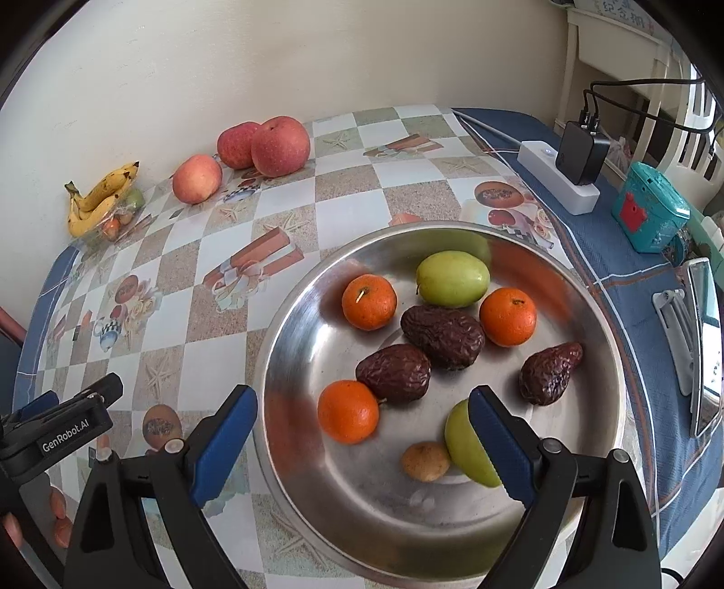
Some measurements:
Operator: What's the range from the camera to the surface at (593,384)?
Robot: It's about 0.128 m away.
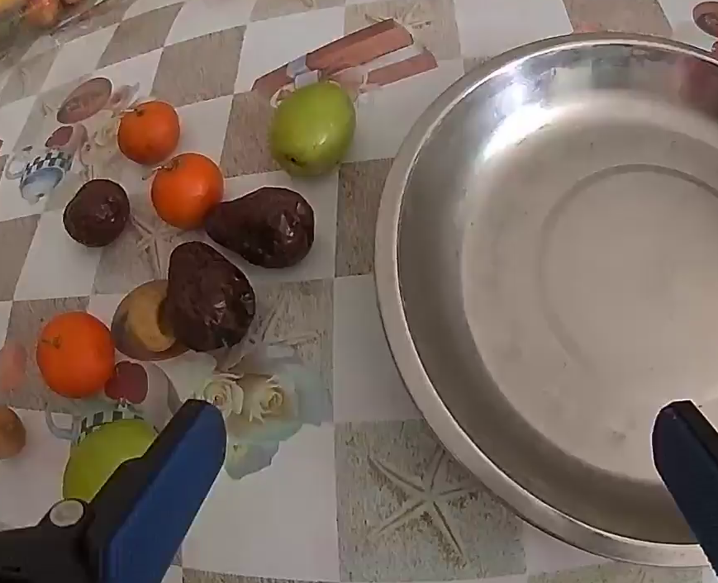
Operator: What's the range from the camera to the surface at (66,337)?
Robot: It's about 0.190 m away.
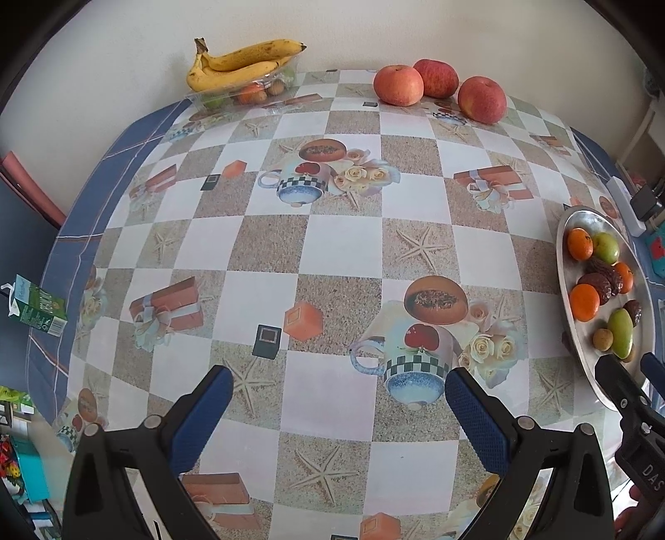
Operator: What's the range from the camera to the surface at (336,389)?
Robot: It's about 0.167 m away.
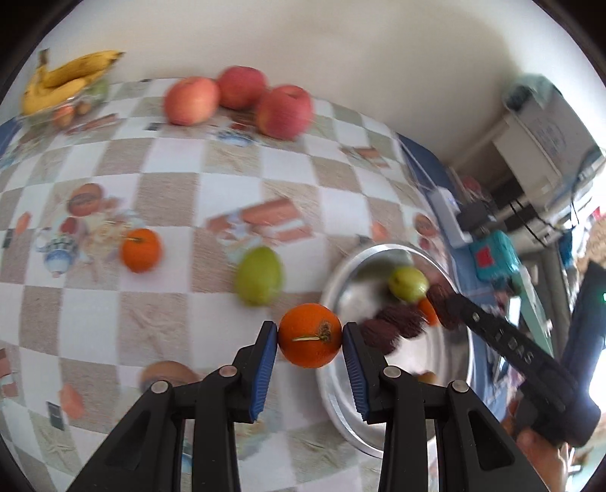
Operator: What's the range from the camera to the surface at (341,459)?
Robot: It's about 0.158 m away.
